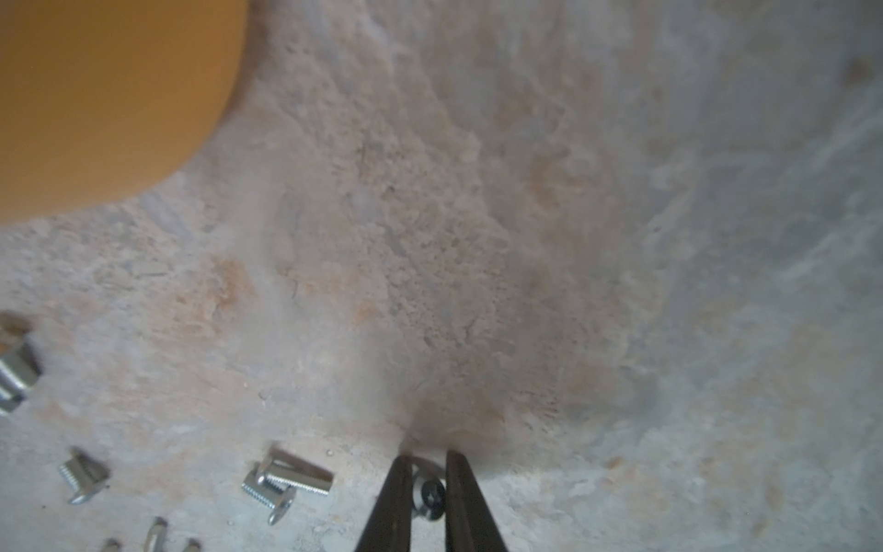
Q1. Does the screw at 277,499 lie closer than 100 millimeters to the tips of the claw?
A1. Yes

